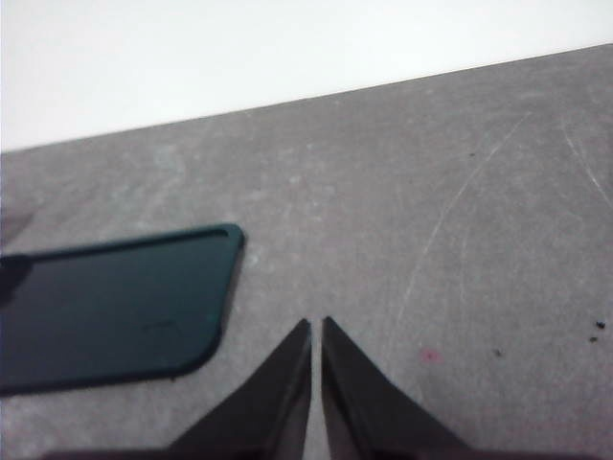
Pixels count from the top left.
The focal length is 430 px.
| the dark tray at (x=106, y=307) distance to camera (m) | 0.339 |
| distant one of the spot at (x=219, y=36), the spot at (x=583, y=161) | spot at (x=219, y=36) |
| measured distance the dark tray at (x=106, y=307) to the spot at (x=314, y=123) (m) | 0.370 |
| sensor-to-spot at (x=314, y=123) distance (m) | 0.599 |
| measured distance the spot at (x=597, y=79) to the spot at (x=42, y=213) (m) | 0.699 |
| sensor-to-spot at (x=597, y=79) distance (m) | 0.546 |
